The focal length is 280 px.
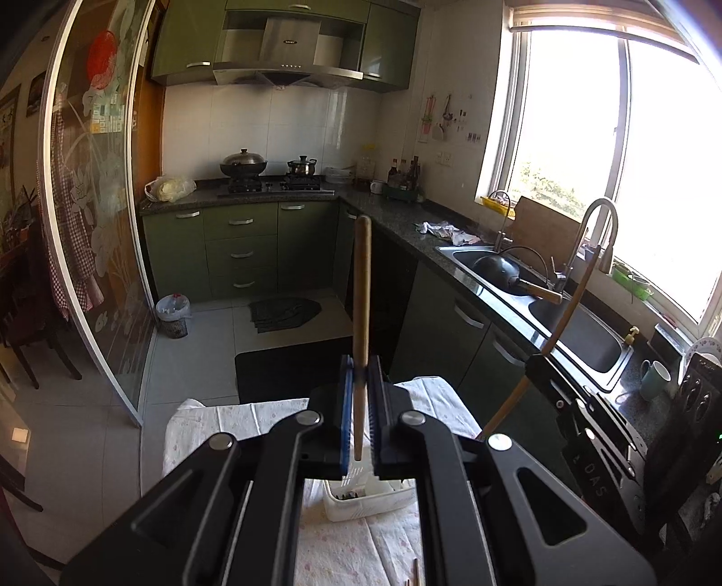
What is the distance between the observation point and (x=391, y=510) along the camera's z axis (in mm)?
318

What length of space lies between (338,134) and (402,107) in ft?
1.85

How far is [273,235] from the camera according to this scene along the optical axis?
1.67m

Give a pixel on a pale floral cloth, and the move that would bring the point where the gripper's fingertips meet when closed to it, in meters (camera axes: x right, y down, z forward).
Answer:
(253,419), offset (-0.189, 0.189, 0.311)

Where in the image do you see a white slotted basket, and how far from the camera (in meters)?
(361, 505), 0.244 meters

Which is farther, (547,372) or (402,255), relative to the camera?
(402,255)

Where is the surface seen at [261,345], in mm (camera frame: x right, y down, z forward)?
(-584, 297, 1591)

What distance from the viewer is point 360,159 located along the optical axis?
209.2 centimetres

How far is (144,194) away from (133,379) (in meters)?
1.12

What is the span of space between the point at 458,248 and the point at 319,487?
3.278ft

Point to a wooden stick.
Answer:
(362, 288)

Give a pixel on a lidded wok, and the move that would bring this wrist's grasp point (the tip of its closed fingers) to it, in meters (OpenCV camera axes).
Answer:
[244, 163], offset (-0.709, -0.866, 1.354)

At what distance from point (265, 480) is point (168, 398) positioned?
151.4 centimetres

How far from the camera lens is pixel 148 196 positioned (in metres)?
1.24

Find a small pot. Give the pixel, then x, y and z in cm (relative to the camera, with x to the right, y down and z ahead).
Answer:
[303,166], at (-37.5, -88.7, 172.0)

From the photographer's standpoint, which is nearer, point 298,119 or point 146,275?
point 146,275

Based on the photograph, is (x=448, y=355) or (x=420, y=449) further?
(x=448, y=355)

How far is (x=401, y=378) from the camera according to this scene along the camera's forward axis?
127.1 cm

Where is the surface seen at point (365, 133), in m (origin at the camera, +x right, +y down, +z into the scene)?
(0.060, -1.370, 2.039)

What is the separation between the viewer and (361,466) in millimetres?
314

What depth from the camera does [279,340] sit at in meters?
1.65

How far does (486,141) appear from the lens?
4.017 feet
